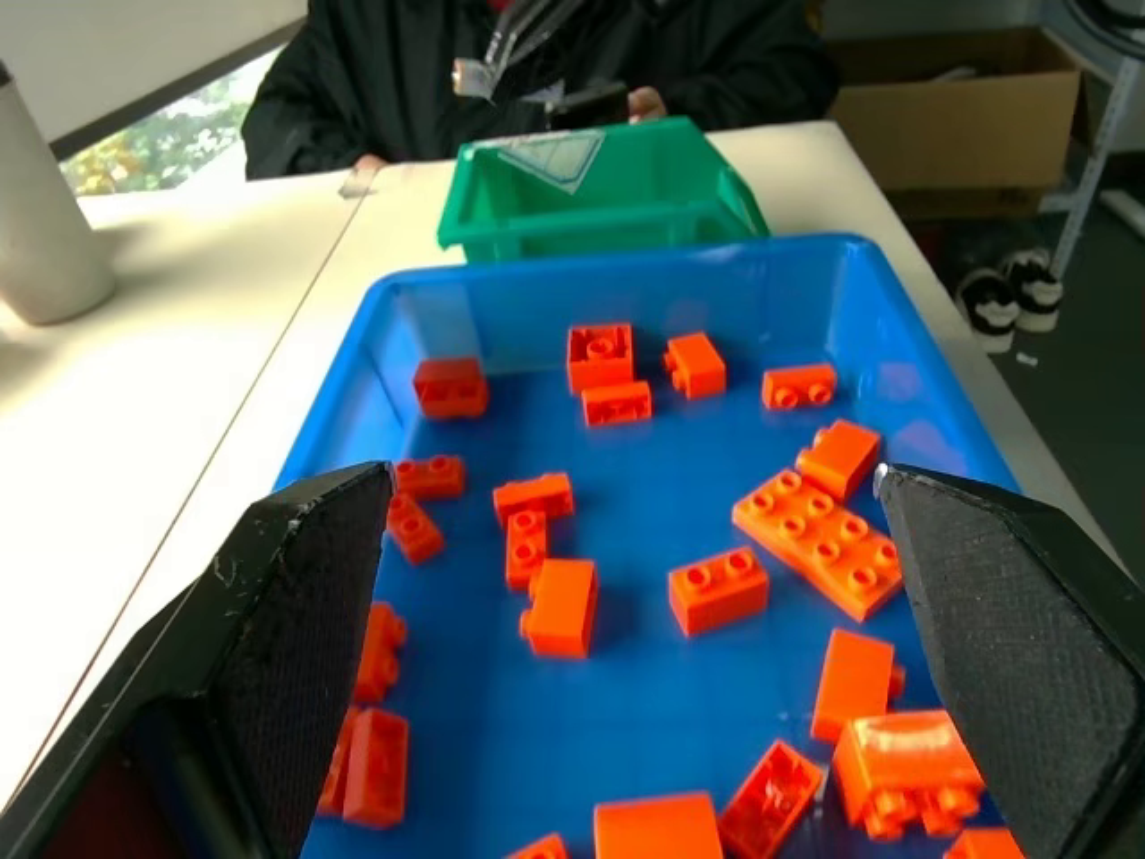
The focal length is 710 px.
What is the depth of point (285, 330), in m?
0.441
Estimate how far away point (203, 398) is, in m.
0.390
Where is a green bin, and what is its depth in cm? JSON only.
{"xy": [650, 183], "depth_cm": 43.4}
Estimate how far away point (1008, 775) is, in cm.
7.2
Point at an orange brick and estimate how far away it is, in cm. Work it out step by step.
Pixel: (718, 591)
Edge pixels: (671, 607), (766, 575)
Span in the image = √((766 − 671)² + (607 − 575)²) = 100 px
True span ≈ 3.3 cm
Distance from the camera = focal length × true span / span in the image = 710 × 3.3 / 100 = 23.4 cm
